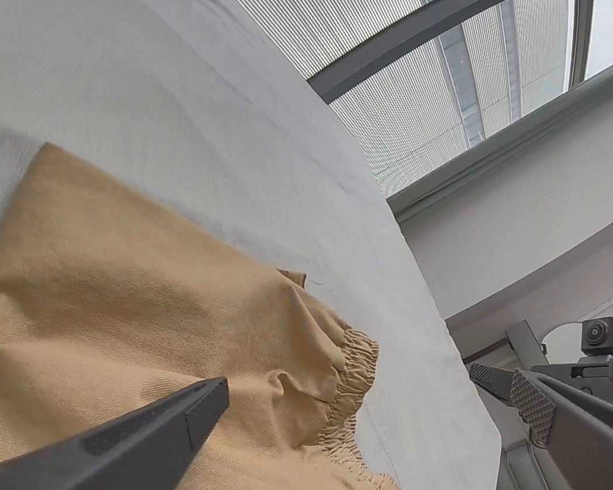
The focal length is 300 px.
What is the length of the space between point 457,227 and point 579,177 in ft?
2.951

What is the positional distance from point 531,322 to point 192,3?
268.3cm

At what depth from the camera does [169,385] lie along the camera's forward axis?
11.2 centimetres

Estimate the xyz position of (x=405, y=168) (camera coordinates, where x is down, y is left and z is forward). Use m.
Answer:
(-0.485, -0.613, 1.806)

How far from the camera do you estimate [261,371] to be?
0.170m

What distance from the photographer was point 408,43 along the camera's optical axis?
3.560ft

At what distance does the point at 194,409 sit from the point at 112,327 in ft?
0.196

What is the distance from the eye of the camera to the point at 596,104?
1380 millimetres

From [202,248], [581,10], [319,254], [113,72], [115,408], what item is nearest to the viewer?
[115,408]

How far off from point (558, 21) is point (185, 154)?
2090 millimetres

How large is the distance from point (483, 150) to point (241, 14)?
5.236 ft

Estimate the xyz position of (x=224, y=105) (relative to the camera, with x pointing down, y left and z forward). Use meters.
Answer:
(-0.179, 0.111, 0.376)

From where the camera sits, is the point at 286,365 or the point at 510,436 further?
the point at 510,436

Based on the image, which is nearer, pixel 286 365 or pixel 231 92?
pixel 286 365

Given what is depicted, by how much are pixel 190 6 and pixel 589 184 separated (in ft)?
7.220

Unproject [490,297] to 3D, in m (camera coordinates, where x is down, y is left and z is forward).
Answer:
(0.347, -1.139, 1.674)

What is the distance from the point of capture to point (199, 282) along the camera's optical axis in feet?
0.500

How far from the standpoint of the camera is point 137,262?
0.132 metres

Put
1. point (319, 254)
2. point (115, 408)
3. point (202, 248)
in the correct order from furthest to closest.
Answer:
point (319, 254) → point (202, 248) → point (115, 408)

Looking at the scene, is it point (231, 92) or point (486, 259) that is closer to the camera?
point (231, 92)

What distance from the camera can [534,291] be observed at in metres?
1.964

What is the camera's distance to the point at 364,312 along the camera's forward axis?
1.344ft

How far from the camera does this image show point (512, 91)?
1.440 meters
